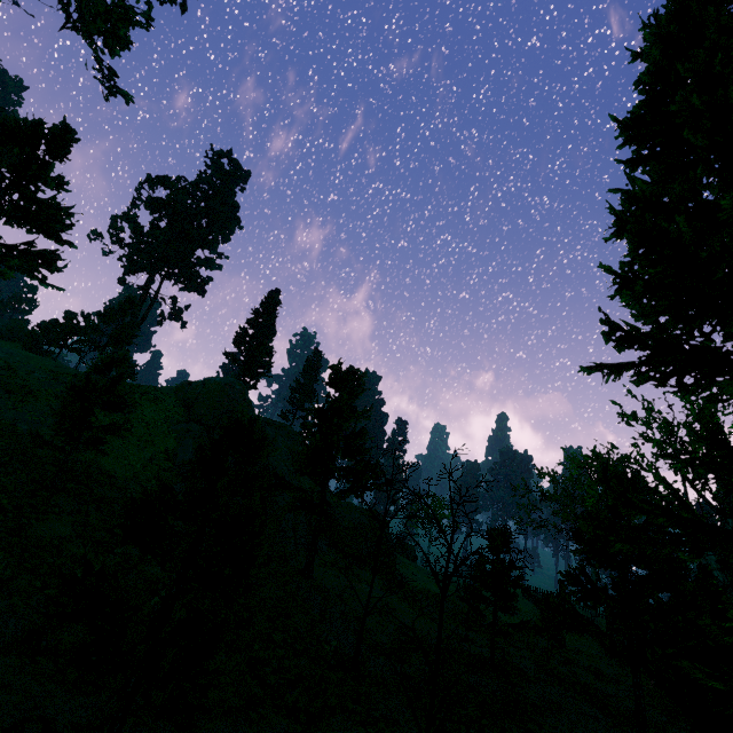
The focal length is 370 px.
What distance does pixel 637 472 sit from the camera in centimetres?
1401

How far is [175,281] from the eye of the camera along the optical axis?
173 ft

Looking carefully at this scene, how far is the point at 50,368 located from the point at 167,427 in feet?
39.1

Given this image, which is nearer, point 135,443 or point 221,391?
point 135,443

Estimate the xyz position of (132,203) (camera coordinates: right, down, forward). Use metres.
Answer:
(-31.27, -21.79, 48.94)

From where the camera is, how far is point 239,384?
32.9 m

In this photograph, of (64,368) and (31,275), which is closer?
(31,275)

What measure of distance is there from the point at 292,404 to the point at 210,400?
26199 millimetres

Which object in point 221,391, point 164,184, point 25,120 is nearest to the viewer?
point 25,120

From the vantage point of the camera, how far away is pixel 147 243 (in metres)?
51.2

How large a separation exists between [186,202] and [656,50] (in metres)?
57.4

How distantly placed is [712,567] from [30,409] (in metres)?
38.3

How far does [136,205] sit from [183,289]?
529 inches

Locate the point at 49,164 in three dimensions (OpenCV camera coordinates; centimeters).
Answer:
(-1844, -1177, 2134)

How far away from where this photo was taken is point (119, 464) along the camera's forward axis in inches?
969

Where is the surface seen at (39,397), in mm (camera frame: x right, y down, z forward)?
(-23044, 2220, 25828)

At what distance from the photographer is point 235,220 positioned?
57438 mm

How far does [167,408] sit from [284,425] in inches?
678

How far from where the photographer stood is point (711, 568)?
1512 centimetres

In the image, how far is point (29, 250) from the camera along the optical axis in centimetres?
2125

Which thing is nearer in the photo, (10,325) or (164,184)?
(164,184)

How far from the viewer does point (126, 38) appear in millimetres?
23328

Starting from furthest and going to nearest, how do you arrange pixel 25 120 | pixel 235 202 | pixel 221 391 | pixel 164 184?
pixel 235 202 → pixel 164 184 → pixel 221 391 → pixel 25 120
